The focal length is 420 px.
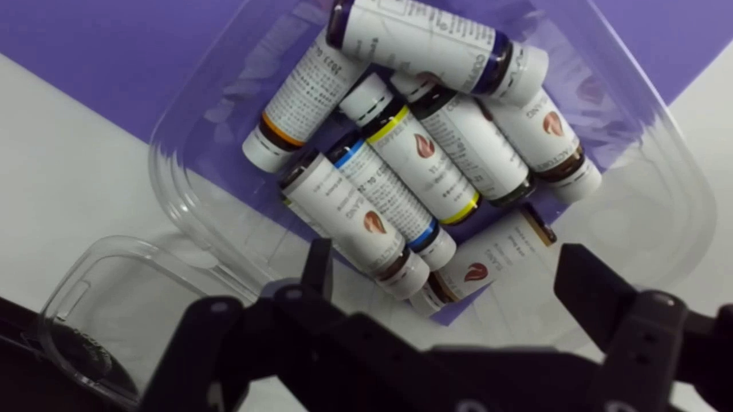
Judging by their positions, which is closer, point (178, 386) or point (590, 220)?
point (178, 386)

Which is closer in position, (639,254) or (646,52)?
(646,52)

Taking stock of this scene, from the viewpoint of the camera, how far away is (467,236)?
0.22 m

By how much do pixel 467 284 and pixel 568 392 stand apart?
127 mm

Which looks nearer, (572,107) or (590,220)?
(572,107)

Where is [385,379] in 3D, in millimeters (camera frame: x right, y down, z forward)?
(3, 32, 79)

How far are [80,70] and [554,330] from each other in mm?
287

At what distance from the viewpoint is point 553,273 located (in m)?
0.23

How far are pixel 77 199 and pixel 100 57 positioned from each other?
0.08m

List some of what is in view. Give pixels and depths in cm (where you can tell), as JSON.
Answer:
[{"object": "clear lid", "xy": [121, 257]}, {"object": "flat violet-blue sheet", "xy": [114, 63], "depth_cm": 19.6}, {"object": "clear container", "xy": [695, 188]}]

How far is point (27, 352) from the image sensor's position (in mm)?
251

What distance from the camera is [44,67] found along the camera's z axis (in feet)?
0.65

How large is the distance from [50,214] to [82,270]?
36mm

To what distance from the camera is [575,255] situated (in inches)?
5.82

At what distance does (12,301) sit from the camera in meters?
0.26

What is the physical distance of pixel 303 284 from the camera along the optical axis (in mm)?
123

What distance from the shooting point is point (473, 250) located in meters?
0.21

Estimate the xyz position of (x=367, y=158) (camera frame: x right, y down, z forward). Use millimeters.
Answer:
(-1, -22, 188)
